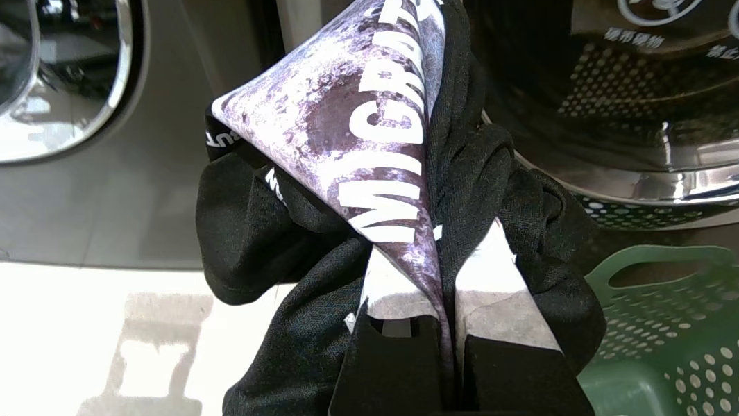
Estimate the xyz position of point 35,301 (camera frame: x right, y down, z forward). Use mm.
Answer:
(-539, 151, 761)

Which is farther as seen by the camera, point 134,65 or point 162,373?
point 162,373

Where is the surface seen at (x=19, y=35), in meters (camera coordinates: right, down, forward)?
(-0.286, -0.141, 0.390)

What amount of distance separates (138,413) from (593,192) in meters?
0.675

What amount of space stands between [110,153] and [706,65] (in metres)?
0.569

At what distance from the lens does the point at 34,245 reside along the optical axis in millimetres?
720

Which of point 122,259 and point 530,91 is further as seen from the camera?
point 122,259

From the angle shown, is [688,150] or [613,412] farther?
[613,412]

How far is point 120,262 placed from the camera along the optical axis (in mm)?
758

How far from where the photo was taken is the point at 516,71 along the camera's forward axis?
1.117ft

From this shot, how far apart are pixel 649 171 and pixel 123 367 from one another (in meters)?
0.754

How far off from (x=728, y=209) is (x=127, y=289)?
841mm

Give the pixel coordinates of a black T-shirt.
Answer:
(394, 171)

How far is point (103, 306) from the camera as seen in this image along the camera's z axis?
0.754 metres

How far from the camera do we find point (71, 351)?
0.717m

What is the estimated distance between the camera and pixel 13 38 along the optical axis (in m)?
0.394

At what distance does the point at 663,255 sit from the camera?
0.390 metres

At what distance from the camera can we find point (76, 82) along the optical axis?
1.379ft

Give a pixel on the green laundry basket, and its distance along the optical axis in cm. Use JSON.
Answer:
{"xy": [698, 351], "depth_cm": 57.8}
